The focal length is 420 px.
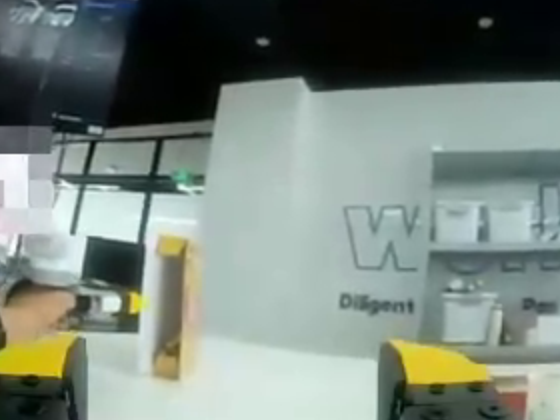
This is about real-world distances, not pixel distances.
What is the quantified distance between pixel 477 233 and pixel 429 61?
4.449 feet

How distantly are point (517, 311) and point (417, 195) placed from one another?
3.575ft

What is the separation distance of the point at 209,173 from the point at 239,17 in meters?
1.233

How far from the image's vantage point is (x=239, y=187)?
3.147m

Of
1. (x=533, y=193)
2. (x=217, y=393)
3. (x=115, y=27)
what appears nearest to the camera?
(x=217, y=393)

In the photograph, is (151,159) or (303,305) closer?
(303,305)

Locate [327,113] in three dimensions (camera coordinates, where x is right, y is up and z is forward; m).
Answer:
(0.363, 0.726, 3.100)

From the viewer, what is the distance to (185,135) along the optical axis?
4234 millimetres

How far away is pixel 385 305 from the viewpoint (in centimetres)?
262.5

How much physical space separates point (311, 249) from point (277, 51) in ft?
4.814

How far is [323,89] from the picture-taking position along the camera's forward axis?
10.440ft

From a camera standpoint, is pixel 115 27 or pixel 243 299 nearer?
pixel 115 27

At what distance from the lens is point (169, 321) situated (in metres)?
0.655

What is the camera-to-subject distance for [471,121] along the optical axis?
2729 millimetres

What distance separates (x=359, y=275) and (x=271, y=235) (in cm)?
68.9

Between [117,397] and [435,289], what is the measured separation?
1.959 m

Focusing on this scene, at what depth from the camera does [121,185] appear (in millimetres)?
4321

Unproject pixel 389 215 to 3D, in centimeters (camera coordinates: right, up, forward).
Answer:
(73.5, -4.7, 276.4)

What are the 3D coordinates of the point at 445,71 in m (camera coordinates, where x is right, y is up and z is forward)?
(1.254, 0.989, 2.824)

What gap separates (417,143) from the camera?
2.823 m

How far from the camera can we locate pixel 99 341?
800mm

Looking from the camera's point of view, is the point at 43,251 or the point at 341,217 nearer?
the point at 43,251

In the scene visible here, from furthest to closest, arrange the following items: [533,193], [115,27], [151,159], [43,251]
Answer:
[151,159] → [533,193] → [115,27] → [43,251]
